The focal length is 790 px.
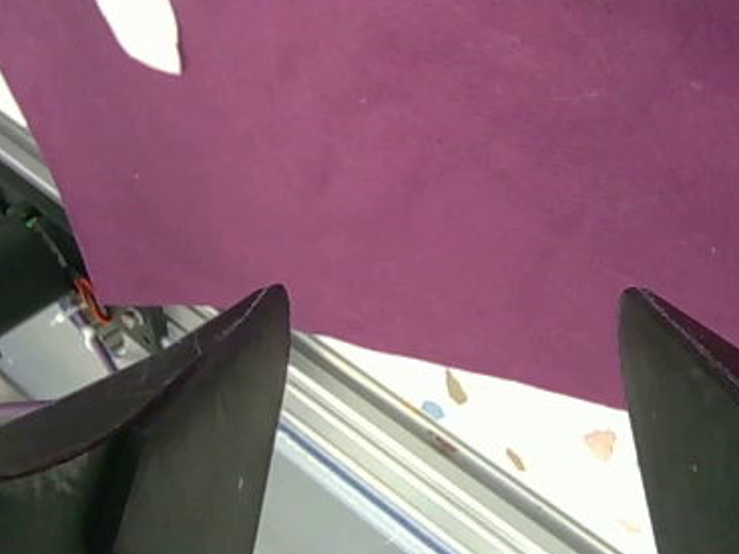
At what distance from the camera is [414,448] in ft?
1.258

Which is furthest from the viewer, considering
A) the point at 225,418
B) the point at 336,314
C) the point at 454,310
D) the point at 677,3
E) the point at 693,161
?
the point at 336,314

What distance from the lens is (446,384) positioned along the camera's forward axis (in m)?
0.330

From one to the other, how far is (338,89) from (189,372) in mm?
180

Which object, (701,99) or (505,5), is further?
(505,5)

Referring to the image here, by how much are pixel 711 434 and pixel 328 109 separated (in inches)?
8.19

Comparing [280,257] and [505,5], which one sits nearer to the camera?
[505,5]

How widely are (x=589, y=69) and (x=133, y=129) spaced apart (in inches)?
10.07

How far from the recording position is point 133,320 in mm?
514

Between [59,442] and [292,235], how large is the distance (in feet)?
0.865

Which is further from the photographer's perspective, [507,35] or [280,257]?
[280,257]

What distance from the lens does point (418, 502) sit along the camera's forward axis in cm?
40.9

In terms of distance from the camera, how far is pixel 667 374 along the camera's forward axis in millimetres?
112

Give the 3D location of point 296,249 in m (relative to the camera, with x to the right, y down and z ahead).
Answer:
(-0.031, -0.012, 0.347)

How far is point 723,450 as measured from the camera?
89 millimetres

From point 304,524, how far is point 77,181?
257mm

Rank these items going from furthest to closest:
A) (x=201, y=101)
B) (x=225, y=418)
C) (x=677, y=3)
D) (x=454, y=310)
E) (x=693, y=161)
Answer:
(x=201, y=101) > (x=454, y=310) > (x=693, y=161) > (x=677, y=3) > (x=225, y=418)

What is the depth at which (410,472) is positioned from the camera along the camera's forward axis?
0.398 metres

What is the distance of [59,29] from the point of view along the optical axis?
1.244ft

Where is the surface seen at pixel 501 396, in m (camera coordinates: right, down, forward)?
(0.051, 0.046, 0.308)

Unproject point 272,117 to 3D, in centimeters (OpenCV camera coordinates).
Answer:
(-3.7, -6.1, 30.3)

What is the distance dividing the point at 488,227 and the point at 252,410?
145 mm

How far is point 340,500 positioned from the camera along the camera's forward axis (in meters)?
0.474
